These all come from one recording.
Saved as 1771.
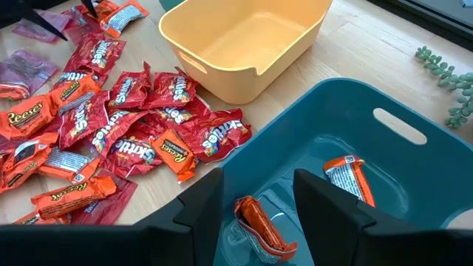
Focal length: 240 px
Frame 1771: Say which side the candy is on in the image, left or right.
left
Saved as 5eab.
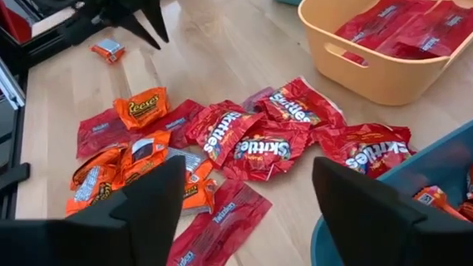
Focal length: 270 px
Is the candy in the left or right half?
left
